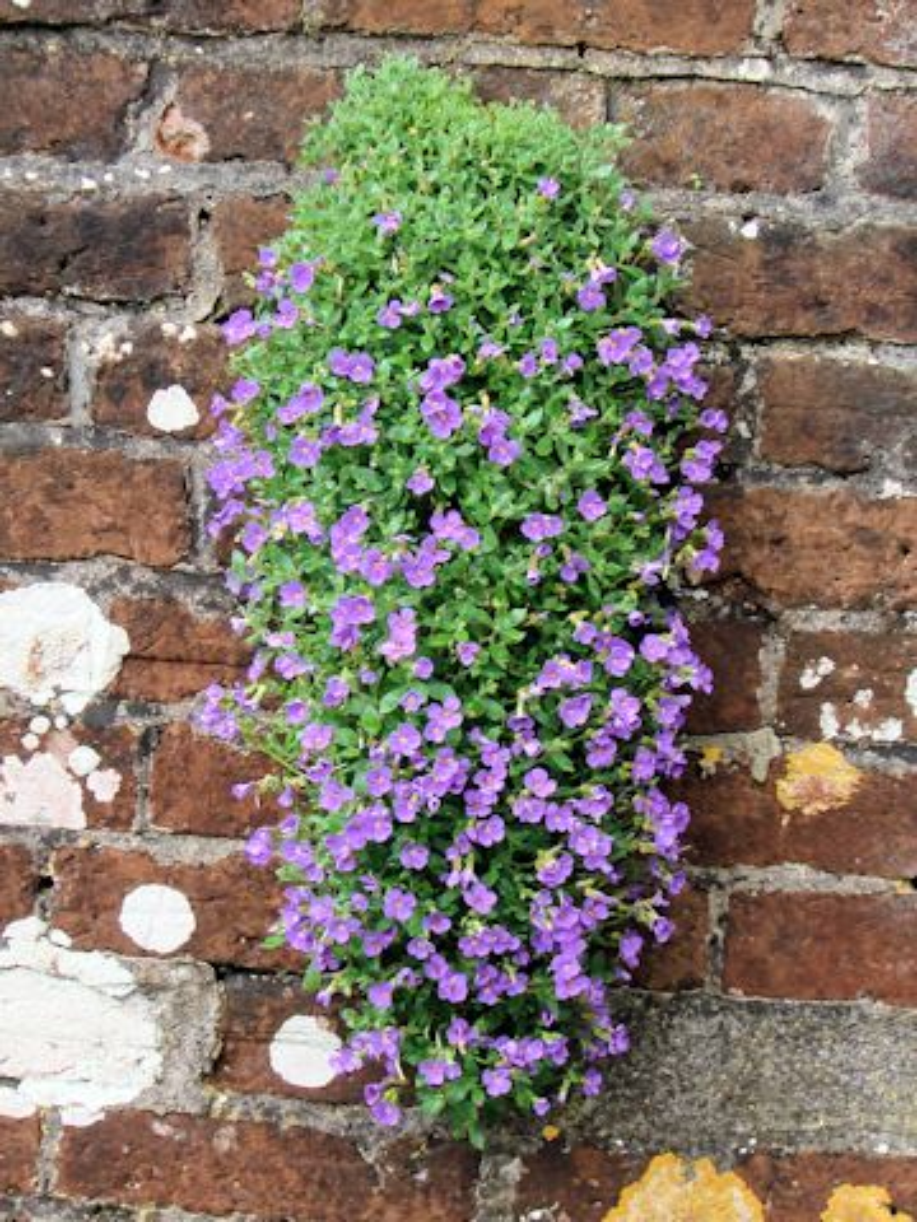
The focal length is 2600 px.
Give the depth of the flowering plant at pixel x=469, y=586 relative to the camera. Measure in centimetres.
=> About 186.5 cm.
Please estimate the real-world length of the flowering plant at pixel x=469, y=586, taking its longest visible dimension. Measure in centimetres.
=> About 76.8 cm.
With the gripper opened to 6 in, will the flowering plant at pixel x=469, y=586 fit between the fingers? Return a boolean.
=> False
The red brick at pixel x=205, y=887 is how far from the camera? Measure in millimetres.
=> About 2128 mm.
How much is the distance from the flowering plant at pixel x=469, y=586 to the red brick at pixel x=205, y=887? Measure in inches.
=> About 16.5 in.
